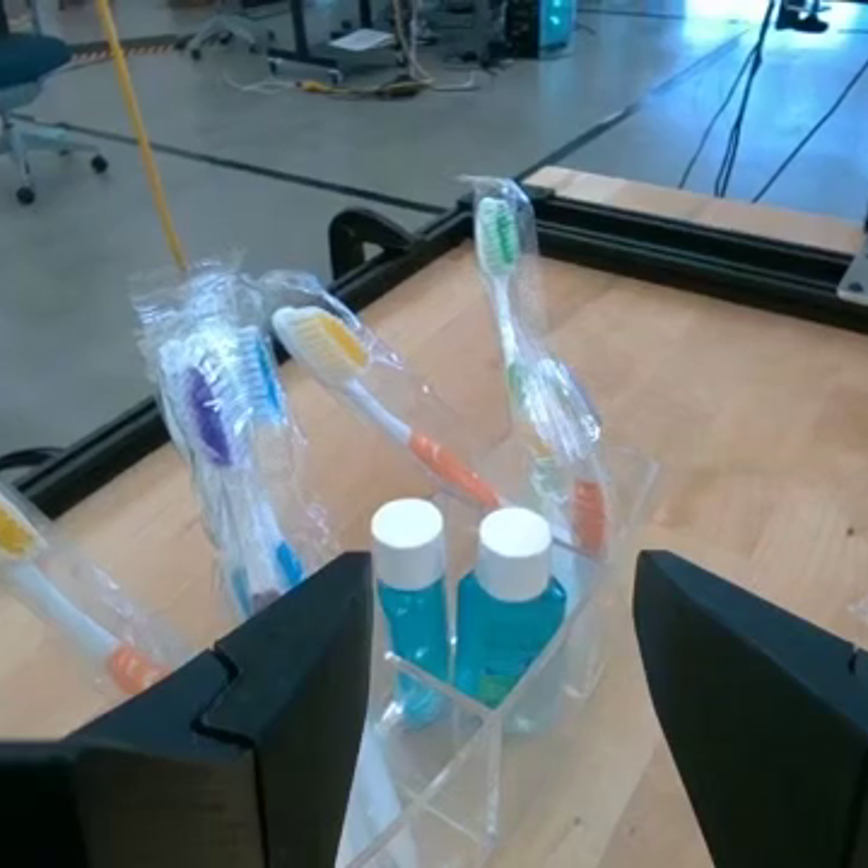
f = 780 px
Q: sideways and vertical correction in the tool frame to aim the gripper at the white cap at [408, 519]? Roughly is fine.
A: left 2 centimeters / down 5 centimeters
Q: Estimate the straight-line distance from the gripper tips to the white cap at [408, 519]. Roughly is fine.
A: 14 centimeters
